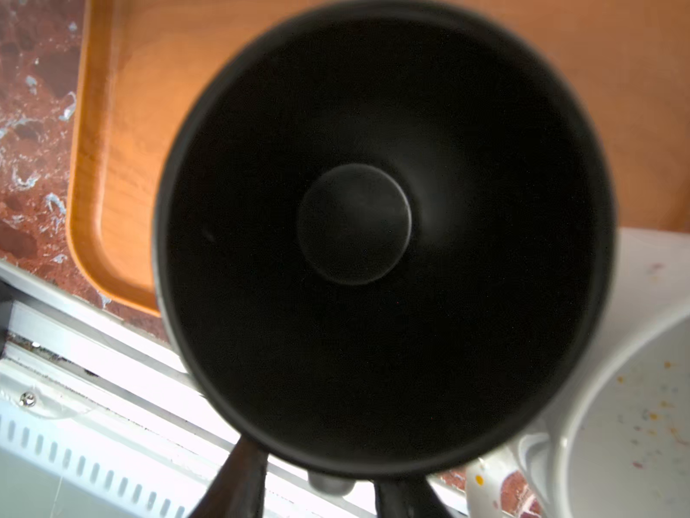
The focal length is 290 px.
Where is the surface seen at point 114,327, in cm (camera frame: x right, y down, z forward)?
(-14.8, 4.1, 17.2)

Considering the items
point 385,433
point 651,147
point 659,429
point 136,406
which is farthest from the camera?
point 136,406

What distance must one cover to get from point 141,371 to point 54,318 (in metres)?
0.066

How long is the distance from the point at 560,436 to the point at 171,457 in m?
0.221

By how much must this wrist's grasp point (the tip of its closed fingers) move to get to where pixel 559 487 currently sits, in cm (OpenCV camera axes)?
(6.2, 0.0, -1.8)

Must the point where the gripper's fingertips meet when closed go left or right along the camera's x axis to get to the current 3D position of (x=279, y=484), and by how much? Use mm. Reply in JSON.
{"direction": "left", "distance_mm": 34}

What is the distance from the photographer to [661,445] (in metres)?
0.121

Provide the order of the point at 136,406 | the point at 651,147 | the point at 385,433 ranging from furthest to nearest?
1. the point at 136,406
2. the point at 651,147
3. the point at 385,433

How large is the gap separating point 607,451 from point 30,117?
0.316 meters

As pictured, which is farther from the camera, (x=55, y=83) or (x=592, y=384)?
(x=55, y=83)

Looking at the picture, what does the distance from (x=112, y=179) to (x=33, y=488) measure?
22.9 centimetres

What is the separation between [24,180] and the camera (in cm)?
15.4

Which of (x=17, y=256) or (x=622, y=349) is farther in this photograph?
(x=17, y=256)

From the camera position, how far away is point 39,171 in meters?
0.153

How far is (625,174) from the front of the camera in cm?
15.4

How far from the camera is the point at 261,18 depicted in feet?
0.453

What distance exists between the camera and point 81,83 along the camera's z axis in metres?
0.131

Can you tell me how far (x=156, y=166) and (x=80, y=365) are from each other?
0.137 metres

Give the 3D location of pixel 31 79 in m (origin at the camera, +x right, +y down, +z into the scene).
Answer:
(-0.173, -0.093, 0.144)

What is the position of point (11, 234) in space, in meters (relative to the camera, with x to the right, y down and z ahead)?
(-0.207, -0.014, 0.160)

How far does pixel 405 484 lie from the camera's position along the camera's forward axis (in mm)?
65

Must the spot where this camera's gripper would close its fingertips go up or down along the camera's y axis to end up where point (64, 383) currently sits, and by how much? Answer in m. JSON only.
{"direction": "down", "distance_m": 0.028}

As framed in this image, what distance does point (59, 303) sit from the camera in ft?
0.552

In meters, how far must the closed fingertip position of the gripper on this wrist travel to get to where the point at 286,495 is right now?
0.142

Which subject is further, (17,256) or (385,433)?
(17,256)

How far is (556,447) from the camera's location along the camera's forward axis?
7.4 centimetres
